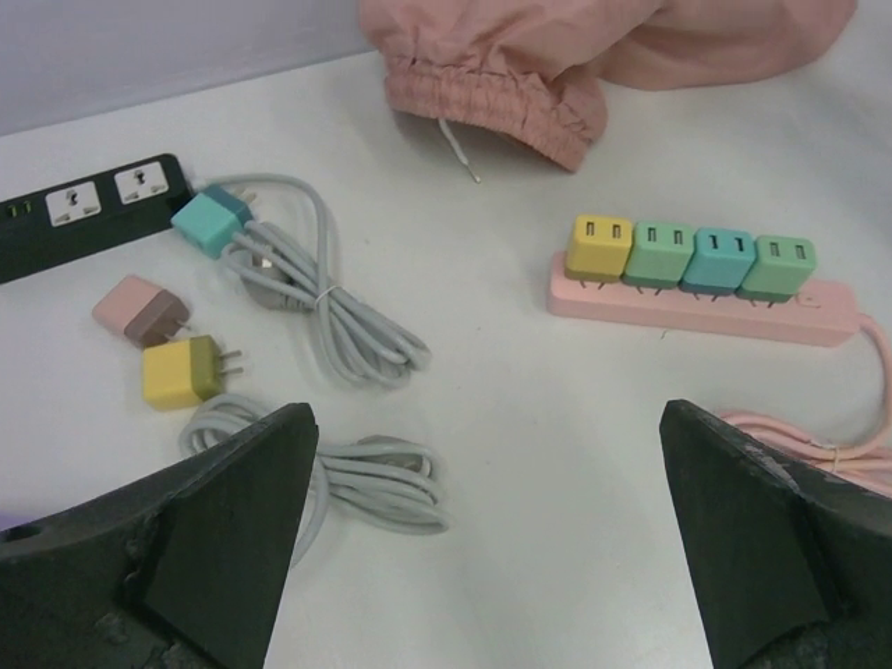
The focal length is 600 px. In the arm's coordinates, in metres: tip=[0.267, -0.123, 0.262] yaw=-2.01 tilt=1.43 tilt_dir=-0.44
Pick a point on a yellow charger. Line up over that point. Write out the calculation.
Yellow charger: pixel (602, 233)
Where the gripper would land: (477, 581)
Offset right in the image ~ 0.081 m
Offset up in the image ~ 0.209 m
Image right, in the arm's axes = (cos(yaw), sin(yaw)) = (cos(-2.01), sin(-2.01)) = (-0.425, -0.905)
Image up, in the arm's axes = (-sin(yaw), cos(yaw)) = (0.905, -0.425)
Move = offset right * image right + offset up * image up = 0.081 * (-0.425, -0.905) + 0.209 * (0.905, -0.425) = (0.155, -0.162) m
Target = tip + move = (0.267, -0.123) + (0.155, -0.162) = (0.422, -0.285) m
Length of the move = sqrt(0.155**2 + (-0.162)**2) = 0.224 m
Already lined up (within 0.02 m)? 0.224 >= 0.02, so no
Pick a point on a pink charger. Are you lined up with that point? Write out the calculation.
Pink charger: pixel (140, 312)
Where the gripper would land: (477, 581)
Offset right in the image ~ -0.233 m
Offset up in the image ~ 0.165 m
Image right, in the arm's axes = (cos(yaw), sin(yaw)) = (cos(-2.01), sin(-2.01)) = (-0.425, -0.905)
Image up, in the arm's axes = (-sin(yaw), cos(yaw)) = (0.905, -0.425)
Move = offset right * image right + offset up * image up = -0.233 * (-0.425, -0.905) + 0.165 * (0.905, -0.425) = (0.248, 0.141) m
Target = tip + move = (0.267, -0.123) + (0.248, 0.141) = (0.515, 0.018) m
Length of the move = sqrt(0.248**2 + 0.141**2) = 0.285 m
Lined up (within 0.02 m)? 0.285 >= 0.02, so no
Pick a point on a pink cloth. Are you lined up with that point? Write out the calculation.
Pink cloth: pixel (496, 63)
Where the gripper would land: (477, 581)
Offset right in the image ~ 0.009 m
Offset up in the image ~ 0.332 m
Image right, in the arm's axes = (cos(yaw), sin(yaw)) = (cos(-2.01), sin(-2.01)) = (-0.425, -0.905)
Image up, in the arm's axes = (-sin(yaw), cos(yaw)) = (0.905, -0.425)
Move = offset right * image right + offset up * image up = 0.009 * (-0.425, -0.905) + 0.332 * (0.905, -0.425) = (0.297, -0.149) m
Target = tip + move = (0.267, -0.123) + (0.297, -0.149) = (0.564, -0.272) m
Length of the move = sqrt(0.297**2 + (-0.149)**2) = 0.332 m
Lined up (within 0.02 m)? 0.332 >= 0.02, so no
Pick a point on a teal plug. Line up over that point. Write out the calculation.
Teal plug: pixel (213, 216)
Where the gripper would land: (477, 581)
Offset right in the image ~ -0.202 m
Offset up in the image ~ 0.252 m
Image right, in the arm's axes = (cos(yaw), sin(yaw)) = (cos(-2.01), sin(-2.01)) = (-0.425, -0.905)
Image up, in the arm's axes = (-sin(yaw), cos(yaw)) = (0.905, -0.425)
Move = offset right * image right + offset up * image up = -0.202 * (-0.425, -0.905) + 0.252 * (0.905, -0.425) = (0.314, 0.076) m
Target = tip + move = (0.267, -0.123) + (0.314, 0.076) = (0.581, -0.047) m
Length of the move = sqrt(0.314**2 + 0.076**2) = 0.323 m
Already lined up (within 0.02 m)? 0.323 >= 0.02, so no
